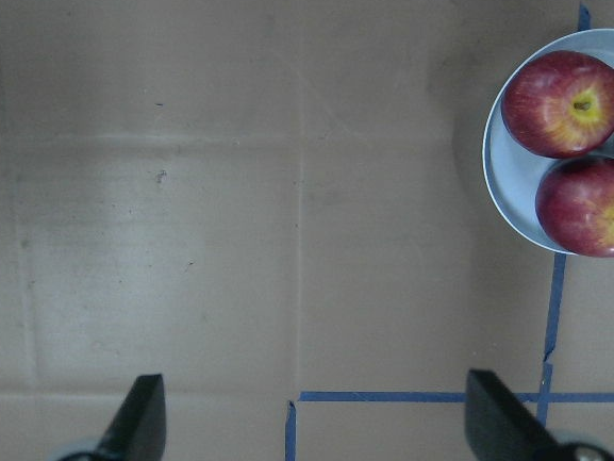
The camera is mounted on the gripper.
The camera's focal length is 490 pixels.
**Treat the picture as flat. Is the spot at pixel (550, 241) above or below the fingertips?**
Above

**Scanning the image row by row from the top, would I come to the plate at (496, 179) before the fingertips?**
Yes

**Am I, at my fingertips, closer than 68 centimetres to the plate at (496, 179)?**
Yes

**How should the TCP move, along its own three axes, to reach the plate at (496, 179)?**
Right 16.7 centimetres, up 5.5 centimetres, forward 25.5 centimetres

